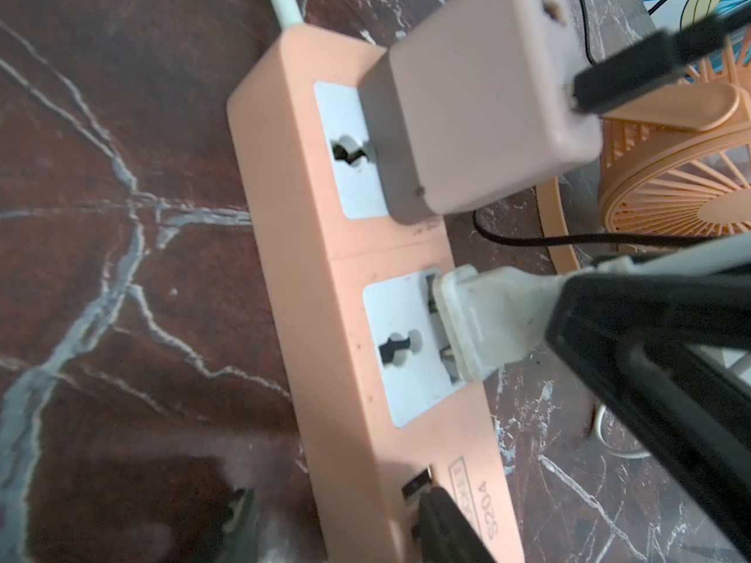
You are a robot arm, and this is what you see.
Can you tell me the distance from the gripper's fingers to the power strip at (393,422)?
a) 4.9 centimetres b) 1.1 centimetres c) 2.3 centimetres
c)
